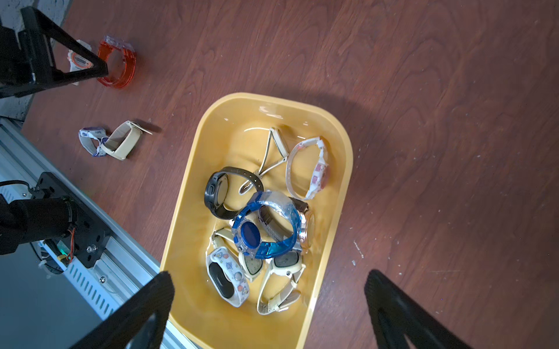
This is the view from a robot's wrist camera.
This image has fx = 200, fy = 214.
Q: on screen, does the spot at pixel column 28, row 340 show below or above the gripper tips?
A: Below.
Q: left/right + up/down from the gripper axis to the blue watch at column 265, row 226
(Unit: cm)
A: 0.6 centimeters to the left, 6.6 centimeters down.
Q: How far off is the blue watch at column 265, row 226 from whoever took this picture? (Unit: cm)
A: About 22.7 centimeters.
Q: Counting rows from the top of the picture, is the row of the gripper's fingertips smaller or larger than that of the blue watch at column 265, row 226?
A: Larger.
